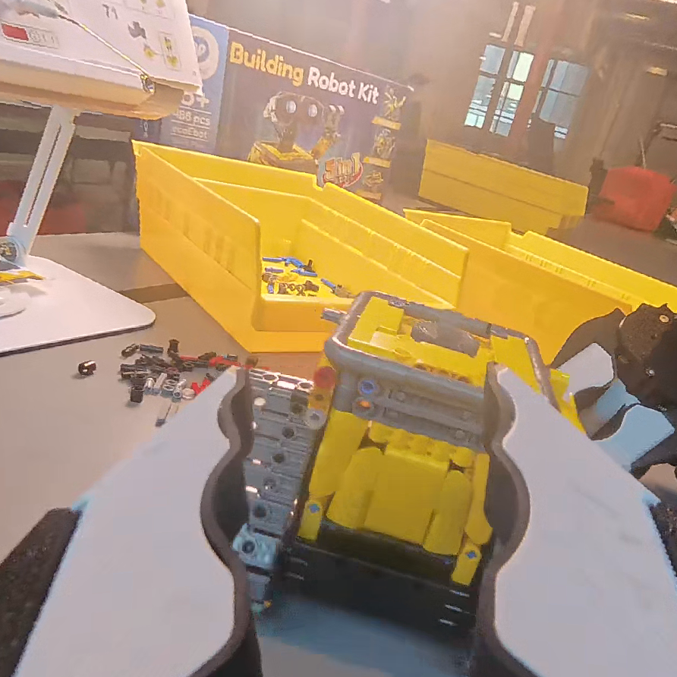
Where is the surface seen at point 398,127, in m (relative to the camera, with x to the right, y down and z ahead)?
(0.083, -0.265, 0.849)

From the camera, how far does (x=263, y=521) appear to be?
0.217 m

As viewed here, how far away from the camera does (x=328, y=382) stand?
0.207 metres

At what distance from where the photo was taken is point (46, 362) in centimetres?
40.4

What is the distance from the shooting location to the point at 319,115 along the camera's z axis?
0.783 meters

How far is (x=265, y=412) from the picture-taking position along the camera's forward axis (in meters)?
0.215

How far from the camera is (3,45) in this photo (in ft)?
1.206

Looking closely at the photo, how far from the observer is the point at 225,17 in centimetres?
73.2

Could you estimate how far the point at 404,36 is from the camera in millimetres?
858

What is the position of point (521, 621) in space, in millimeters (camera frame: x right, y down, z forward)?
(23, 35, 69)

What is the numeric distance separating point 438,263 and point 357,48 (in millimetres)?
371

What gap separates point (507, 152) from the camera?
418.6cm

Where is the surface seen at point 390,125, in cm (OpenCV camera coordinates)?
(7.1, -26.4, 84.1)
